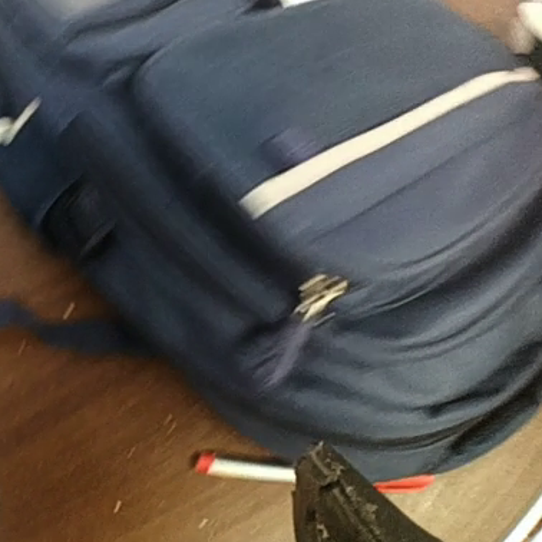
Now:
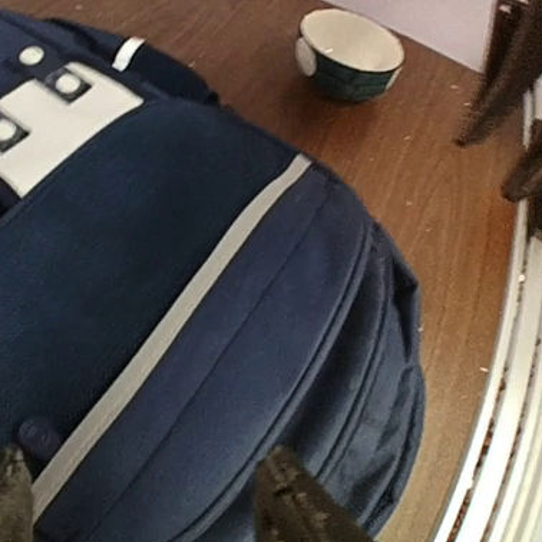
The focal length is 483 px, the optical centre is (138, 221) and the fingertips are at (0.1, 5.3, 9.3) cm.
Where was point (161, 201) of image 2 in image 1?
[410, 44]
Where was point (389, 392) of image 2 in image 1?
out of view
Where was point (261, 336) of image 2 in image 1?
[481, 158]
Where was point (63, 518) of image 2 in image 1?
[304, 210]
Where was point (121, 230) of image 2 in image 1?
[374, 49]
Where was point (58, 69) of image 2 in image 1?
out of view
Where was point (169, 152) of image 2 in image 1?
[421, 18]
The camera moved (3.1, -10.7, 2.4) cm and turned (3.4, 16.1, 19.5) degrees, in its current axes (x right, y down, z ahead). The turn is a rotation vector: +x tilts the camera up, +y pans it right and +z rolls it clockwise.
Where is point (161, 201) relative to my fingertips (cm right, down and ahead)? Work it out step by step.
Same point in image 1: (410, 44)
Lens distortion: too large to triangulate
Depth ≈ 23.8 cm
Right of the camera = (x - centre x) * depth / focal length = (161 - 138) * 23.8 / 483 = 1.1 cm
Down from the camera = (y - centre y) * depth / focal length = (201 - 221) * 23.8 / 483 = -1.0 cm
Offset = (right, down, depth) - fingertips = (1.1, -1.0, 23.8) - (0.1, 5.3, 9.3) = (1.0, -6.3, 14.5) cm
Would closing now pinch that exact spot? no
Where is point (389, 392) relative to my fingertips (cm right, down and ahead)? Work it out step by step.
Same point in image 1: out of view, so can't triangulate
Depth ≈ 20.2 cm
Right of the camera ≈ 12.1 cm
Down from the camera ≈ 8.2 cm
Offset = (right, down, depth) - fingertips = (12.1, 8.2, 20.2) - (0.1, 5.3, 9.3) = (12.0, 2.9, 10.9) cm
Would closing now pinch that exact spot? no
